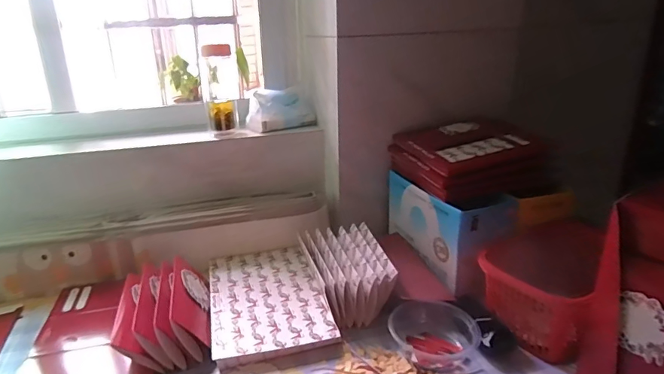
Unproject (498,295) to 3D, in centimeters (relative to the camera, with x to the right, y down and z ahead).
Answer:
(22.9, 15.0, 61.5)

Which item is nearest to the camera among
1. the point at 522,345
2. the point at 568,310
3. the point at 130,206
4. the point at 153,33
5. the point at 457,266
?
the point at 568,310

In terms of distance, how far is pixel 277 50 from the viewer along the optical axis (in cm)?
94.1

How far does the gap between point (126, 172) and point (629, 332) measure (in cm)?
98.0

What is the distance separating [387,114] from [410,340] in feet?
1.389

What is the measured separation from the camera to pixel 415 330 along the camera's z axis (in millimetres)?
637

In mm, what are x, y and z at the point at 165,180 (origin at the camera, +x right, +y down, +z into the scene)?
(-431, -15, 1088)

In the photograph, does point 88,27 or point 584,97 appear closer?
point 88,27

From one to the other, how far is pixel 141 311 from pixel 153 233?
20.0cm

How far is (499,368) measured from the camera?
580mm

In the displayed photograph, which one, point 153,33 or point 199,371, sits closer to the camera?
point 199,371

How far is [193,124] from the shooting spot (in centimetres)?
112.9

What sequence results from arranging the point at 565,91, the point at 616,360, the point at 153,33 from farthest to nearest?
the point at 565,91, the point at 153,33, the point at 616,360

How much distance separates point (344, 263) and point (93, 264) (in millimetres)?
446

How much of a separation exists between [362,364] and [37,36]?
0.866m

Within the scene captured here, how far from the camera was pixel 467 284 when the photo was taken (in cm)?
68.2

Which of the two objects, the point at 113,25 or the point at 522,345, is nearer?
the point at 522,345

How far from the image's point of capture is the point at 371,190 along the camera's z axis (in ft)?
2.838

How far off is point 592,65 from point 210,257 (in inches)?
42.46

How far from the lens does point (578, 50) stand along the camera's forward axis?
3.905 feet

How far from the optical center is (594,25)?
114.7cm

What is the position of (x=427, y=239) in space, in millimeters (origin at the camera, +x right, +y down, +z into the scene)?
(163, 90, 748)

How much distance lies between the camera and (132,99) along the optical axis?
1.140 m
